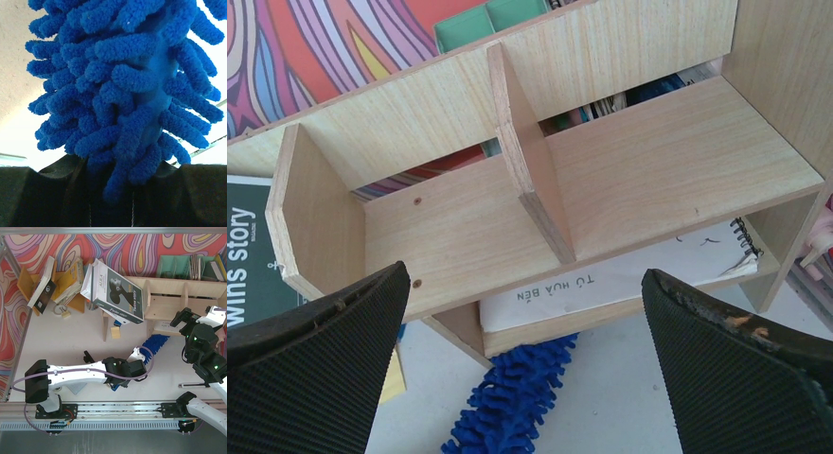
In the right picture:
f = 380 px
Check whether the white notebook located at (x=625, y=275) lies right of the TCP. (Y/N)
Y.
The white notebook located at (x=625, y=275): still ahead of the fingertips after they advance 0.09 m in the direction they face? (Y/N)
Y.
